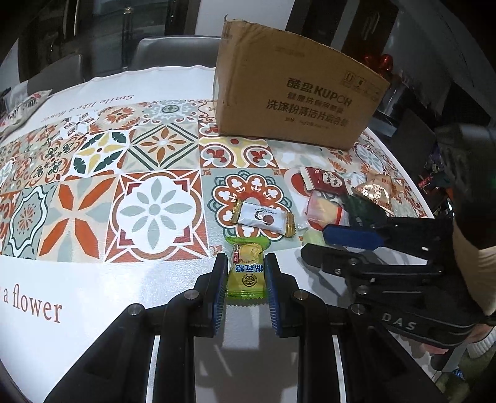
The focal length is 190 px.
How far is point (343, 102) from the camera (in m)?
0.207
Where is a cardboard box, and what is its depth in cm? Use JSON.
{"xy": [283, 86], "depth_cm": 18.4}
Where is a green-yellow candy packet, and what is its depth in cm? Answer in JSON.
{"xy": [245, 279], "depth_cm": 11.6}
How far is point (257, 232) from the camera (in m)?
0.167
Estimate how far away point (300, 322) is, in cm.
6.6
